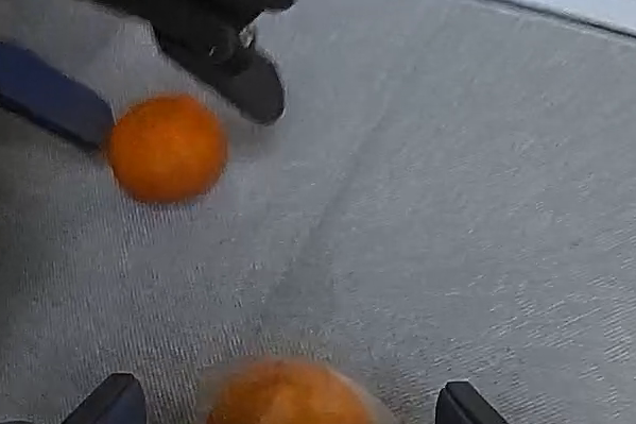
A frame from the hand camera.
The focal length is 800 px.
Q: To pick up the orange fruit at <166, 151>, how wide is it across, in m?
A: Looks like 0.037 m.
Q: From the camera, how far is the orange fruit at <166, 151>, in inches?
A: About 9.4 in from the camera.
